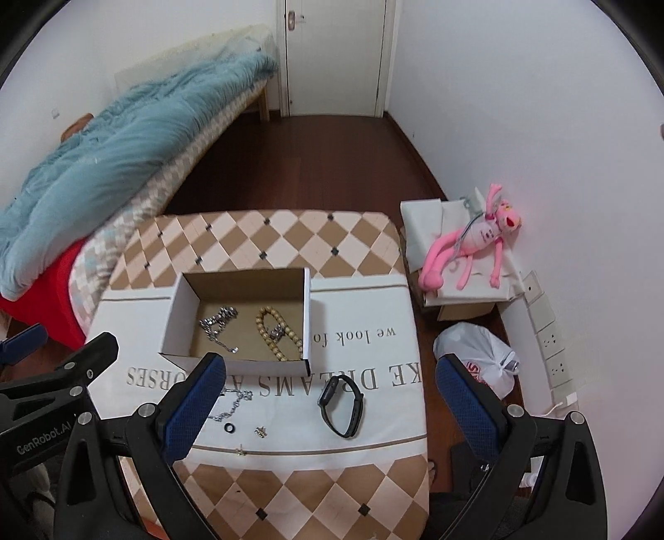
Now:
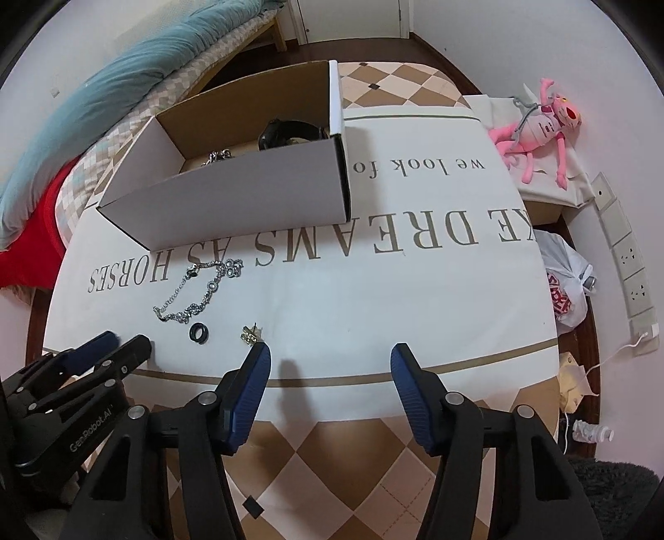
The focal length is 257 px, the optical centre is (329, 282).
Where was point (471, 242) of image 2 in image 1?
[374, 387]
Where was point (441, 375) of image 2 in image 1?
[351, 452]
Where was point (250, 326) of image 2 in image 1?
[260, 427]
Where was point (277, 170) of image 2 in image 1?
[276, 365]
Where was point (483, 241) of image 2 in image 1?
[381, 387]
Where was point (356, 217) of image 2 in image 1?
[313, 373]
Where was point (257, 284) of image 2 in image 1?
[261, 405]
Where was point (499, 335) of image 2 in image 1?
[384, 434]
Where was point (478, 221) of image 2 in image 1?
[381, 375]
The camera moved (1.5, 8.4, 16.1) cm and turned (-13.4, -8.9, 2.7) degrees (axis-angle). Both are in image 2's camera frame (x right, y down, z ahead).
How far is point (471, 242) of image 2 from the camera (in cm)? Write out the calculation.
In image 1: (374, 387)
Lens distortion: too large to triangulate
Estimated depth: about 14.9 cm
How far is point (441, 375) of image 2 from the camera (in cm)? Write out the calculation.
In image 1: (351, 452)
Lens distortion: too large to triangulate
Estimated depth: about 12.4 cm
